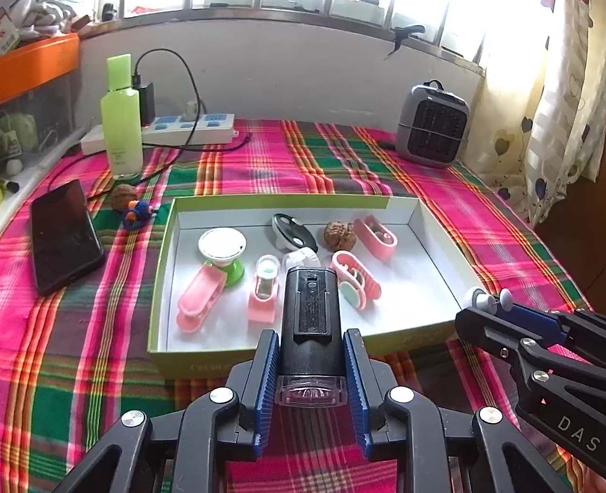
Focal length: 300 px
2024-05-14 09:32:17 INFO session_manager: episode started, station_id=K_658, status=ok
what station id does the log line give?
the station id is K_658.

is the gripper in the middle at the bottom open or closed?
closed on a black object

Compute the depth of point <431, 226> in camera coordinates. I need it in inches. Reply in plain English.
10.7 inches or so.

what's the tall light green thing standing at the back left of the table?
a plastic bottle

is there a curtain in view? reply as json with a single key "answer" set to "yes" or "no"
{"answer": "yes"}

